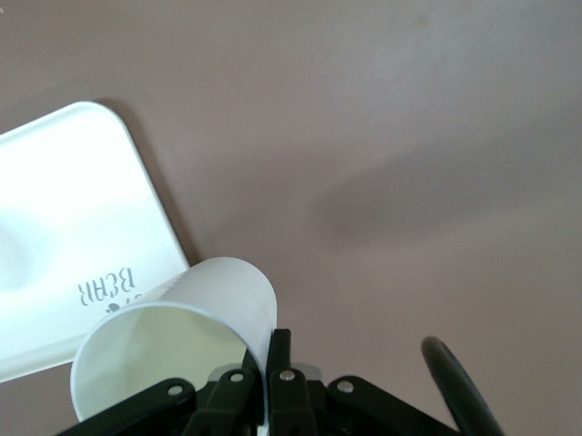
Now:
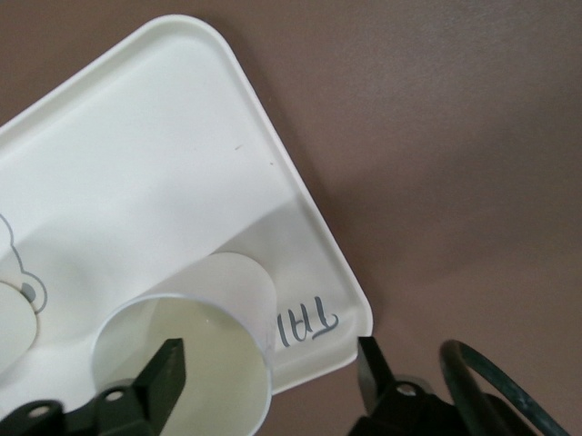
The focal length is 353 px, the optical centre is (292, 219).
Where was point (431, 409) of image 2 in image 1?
on the gripper
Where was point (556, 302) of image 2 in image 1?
[319, 308]
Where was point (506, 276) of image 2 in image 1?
[290, 288]
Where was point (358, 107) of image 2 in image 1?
[204, 170]
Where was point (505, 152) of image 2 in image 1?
[292, 212]
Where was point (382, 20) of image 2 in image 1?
[221, 120]
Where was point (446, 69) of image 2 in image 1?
[258, 157]
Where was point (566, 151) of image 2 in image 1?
[327, 218]
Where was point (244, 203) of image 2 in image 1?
[128, 218]
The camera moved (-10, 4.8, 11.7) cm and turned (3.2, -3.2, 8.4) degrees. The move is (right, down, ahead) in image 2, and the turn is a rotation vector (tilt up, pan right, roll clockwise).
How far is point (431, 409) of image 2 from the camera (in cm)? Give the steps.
In image 1: it moves with the camera, so can't triangulate
Depth by eye ≈ 10.3 cm
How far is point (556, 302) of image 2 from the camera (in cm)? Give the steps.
In image 1: (319, 308)
Lens distortion: small
Corrected for the turn = (319, 308) rotated by (-3.2, 3.2, -8.4) degrees = (354, 323)
Shift in x = 354 − 556 = -202 px
Pixels from centre = 354 − 292 = 62 px
Depth = (focal length × move right − pixels from centre × move ahead) ÷ shift = (353 × (-10) − 62 × 11.7) ÷ (-202) = (-3530 − 725.4) ÷ (-202) = -4255.4 ÷ (-202) = 21.1 cm
